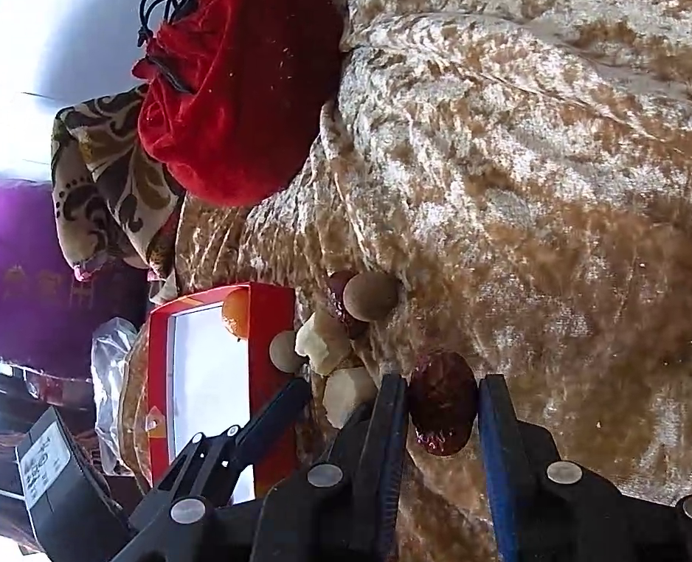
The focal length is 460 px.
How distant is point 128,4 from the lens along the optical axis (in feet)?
1.033

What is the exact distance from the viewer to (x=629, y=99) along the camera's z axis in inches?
3.79

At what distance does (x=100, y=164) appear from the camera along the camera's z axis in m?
0.399

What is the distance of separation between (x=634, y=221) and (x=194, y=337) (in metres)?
0.373

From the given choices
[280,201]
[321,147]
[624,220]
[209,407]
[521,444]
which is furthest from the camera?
[209,407]

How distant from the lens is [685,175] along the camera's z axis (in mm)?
98

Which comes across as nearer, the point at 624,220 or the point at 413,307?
the point at 624,220

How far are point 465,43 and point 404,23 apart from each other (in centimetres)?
4.7

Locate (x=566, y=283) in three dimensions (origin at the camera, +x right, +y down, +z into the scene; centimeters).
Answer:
(6.9, 0.1, 13.1)

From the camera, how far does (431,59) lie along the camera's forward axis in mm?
180

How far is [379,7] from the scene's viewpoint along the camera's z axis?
0.215 meters

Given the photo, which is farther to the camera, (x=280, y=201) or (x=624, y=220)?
(x=280, y=201)

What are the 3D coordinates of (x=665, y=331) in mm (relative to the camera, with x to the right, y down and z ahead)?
(88, 15, 104)

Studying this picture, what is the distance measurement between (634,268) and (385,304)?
10.4 centimetres

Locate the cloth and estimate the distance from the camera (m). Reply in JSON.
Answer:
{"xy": [686, 177], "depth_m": 0.098}

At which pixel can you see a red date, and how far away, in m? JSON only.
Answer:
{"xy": [442, 413], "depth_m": 0.112}

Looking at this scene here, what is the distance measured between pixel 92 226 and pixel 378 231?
374 millimetres

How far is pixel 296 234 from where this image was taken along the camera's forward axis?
264 mm

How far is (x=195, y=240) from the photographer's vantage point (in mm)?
395
